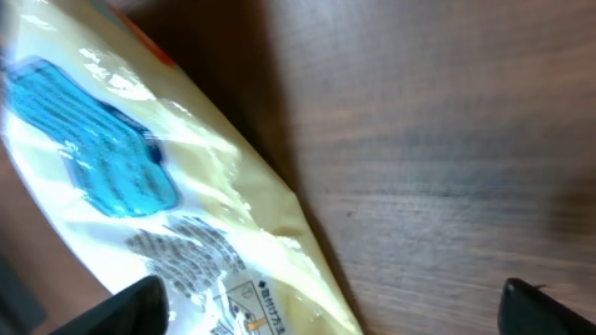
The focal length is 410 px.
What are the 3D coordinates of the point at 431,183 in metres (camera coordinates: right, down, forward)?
(0.035, 0.004, 0.103)

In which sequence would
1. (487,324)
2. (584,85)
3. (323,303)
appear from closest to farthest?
1. (584,85)
2. (487,324)
3. (323,303)

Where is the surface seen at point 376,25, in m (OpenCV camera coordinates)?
(0.018, -0.032, 0.090)

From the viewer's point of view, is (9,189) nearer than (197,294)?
No

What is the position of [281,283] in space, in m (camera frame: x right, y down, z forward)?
(-0.005, 0.040, 0.142)

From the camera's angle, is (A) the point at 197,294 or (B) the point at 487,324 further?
(A) the point at 197,294

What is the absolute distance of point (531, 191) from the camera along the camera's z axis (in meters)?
0.09

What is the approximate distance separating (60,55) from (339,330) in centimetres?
12.6

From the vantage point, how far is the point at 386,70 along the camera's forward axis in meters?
0.09

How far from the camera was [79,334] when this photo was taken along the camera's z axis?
0.228ft

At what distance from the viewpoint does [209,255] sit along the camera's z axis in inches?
5.44

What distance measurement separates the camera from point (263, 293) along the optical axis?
142 millimetres

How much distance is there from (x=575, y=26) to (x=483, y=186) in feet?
0.14

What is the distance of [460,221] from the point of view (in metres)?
0.10

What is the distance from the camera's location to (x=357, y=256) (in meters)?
0.14

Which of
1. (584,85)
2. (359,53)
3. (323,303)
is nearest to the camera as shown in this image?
(584,85)

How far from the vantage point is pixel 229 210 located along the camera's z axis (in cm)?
12.6

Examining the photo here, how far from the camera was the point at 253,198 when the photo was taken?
0.12 metres

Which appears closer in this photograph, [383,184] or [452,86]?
[452,86]

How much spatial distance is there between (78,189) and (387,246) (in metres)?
0.10

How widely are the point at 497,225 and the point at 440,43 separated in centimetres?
4.8

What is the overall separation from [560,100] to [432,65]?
2.6 centimetres

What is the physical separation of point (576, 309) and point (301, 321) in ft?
0.28
